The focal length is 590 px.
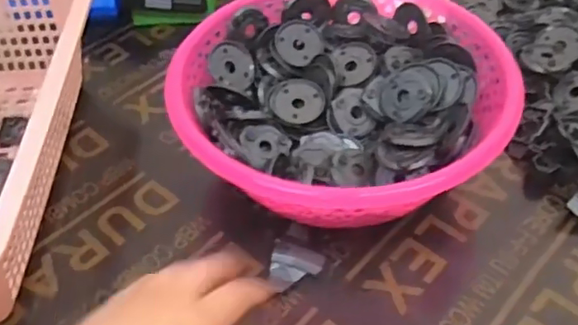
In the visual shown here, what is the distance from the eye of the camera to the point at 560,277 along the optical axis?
1.395ft

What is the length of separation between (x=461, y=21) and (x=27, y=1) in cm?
39.9

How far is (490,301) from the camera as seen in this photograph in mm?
414

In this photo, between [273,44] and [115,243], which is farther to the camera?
[273,44]

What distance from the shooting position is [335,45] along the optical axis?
0.511 meters

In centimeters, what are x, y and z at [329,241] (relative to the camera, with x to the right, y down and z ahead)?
(3.1, 6.0, 44.9)

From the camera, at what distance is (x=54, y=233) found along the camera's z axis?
46.8 cm

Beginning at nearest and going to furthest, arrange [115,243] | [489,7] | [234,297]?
[234,297], [115,243], [489,7]

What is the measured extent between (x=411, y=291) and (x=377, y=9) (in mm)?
253

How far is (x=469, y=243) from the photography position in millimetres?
449

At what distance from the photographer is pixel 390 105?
1.520 feet

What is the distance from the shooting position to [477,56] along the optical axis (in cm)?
46.0

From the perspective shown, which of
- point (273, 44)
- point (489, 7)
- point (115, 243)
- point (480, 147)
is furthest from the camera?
point (489, 7)

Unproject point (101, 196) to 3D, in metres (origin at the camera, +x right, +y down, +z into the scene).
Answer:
(-0.156, 0.029, 0.489)

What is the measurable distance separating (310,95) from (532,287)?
0.223 m

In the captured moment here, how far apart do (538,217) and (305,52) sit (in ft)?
0.774

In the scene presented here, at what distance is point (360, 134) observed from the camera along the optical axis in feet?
1.574

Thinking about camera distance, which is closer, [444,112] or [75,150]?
[444,112]

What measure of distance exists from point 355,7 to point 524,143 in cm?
19.1

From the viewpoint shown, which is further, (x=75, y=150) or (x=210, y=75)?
(x=75, y=150)

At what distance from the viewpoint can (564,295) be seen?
41.5cm

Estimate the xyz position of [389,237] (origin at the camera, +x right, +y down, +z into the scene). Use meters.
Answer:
(0.077, 0.057, 0.451)

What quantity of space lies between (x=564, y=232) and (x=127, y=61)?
45.0cm
